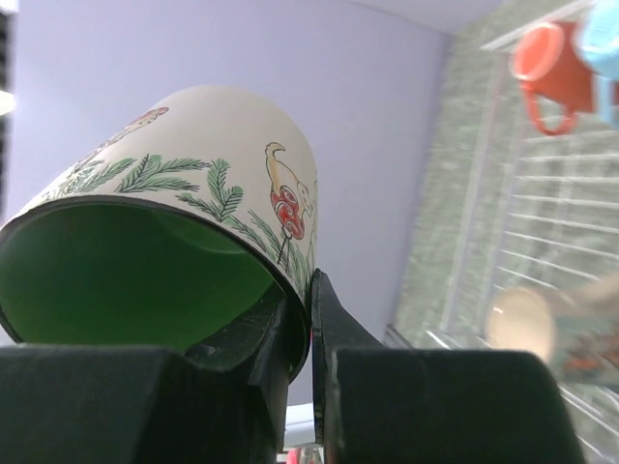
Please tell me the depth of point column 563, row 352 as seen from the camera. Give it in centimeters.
28.9 cm.
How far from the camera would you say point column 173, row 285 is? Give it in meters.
0.176 m.
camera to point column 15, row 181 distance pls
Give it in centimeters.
74.1 cm.
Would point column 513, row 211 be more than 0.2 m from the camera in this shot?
Yes.
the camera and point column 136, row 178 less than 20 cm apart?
Yes.
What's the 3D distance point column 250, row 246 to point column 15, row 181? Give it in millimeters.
865 mm.
